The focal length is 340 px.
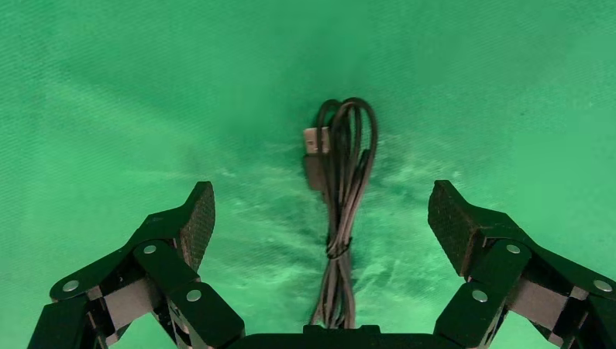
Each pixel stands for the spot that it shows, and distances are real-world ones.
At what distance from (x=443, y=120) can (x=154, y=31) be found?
0.421ft

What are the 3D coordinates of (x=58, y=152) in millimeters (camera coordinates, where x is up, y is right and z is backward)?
(9, -103, -137)

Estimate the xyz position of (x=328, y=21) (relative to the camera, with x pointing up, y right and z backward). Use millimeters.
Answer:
(60, 8, -132)

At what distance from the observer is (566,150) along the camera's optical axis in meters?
0.165

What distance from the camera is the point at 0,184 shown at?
5.48 inches

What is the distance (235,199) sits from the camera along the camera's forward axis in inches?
6.20

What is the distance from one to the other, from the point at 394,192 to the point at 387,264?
4.2cm

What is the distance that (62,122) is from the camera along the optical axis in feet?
0.435

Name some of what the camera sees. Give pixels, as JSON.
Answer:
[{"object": "thin USB cable", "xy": [344, 186]}]

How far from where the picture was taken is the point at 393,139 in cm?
15.7

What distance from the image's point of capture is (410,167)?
16.4 cm

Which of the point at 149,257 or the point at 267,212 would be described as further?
the point at 267,212

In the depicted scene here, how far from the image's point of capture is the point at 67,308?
7.6 cm

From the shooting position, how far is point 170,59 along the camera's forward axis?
129 millimetres

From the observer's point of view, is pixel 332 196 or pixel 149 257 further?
pixel 332 196

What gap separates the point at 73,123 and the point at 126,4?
0.052 meters

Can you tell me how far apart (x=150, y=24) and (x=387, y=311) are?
0.186 meters
